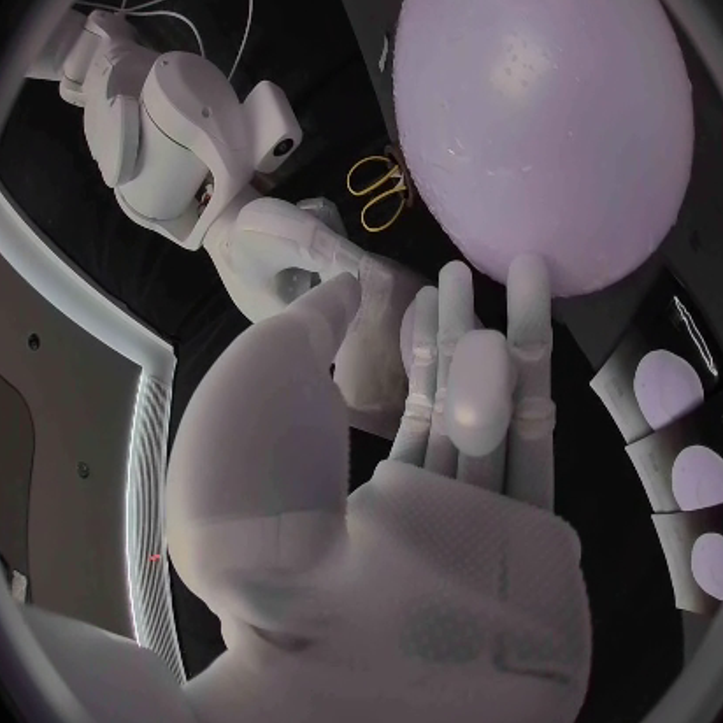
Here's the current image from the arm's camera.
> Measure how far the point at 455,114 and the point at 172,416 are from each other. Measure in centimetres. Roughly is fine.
Approximately 174cm
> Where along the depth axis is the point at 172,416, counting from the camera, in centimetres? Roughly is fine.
Approximately 123cm
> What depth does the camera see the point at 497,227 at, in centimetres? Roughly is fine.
Approximately 8cm
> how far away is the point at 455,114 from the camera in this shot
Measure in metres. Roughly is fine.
Approximately 0.07m
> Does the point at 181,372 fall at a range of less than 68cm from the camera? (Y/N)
N
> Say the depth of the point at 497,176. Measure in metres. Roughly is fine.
Approximately 0.07m
